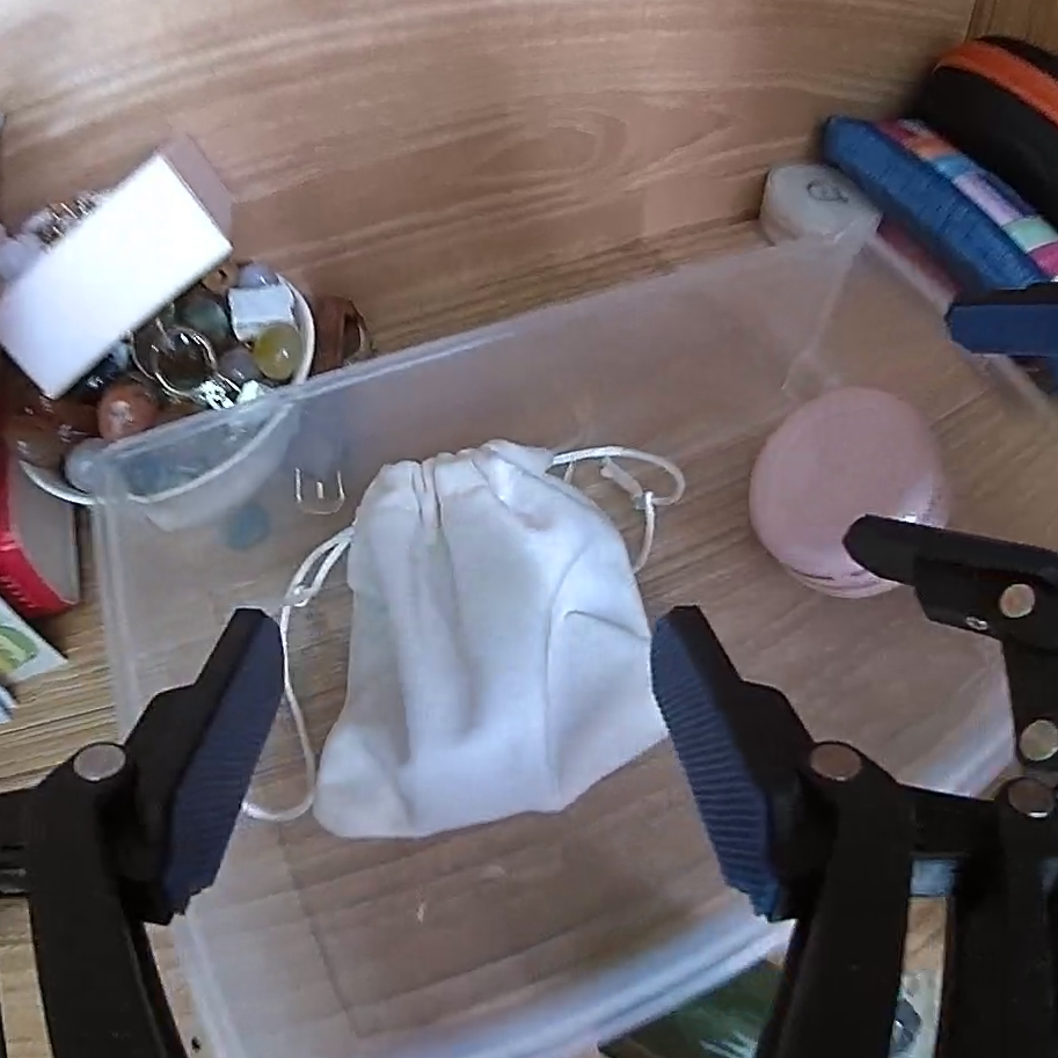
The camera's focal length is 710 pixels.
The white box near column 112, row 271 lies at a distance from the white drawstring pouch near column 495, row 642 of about 13.7 cm.
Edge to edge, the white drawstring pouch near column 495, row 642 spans 7.7 cm.
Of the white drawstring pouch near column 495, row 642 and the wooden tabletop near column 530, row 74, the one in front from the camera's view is the white drawstring pouch.
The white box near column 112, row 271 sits 17.1 cm from the camera.
